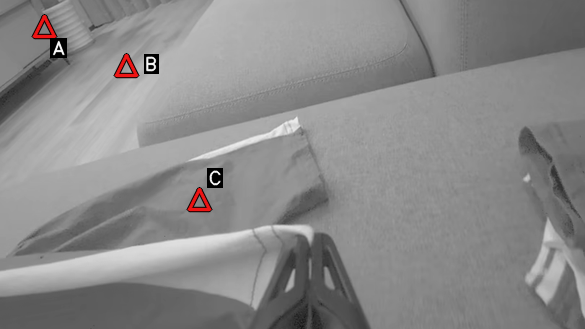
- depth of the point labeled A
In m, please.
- 2.84 metres.
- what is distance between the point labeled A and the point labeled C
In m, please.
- 3.25 metres.
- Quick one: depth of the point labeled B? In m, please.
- 2.42 metres.
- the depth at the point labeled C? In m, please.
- 0.33 metres.
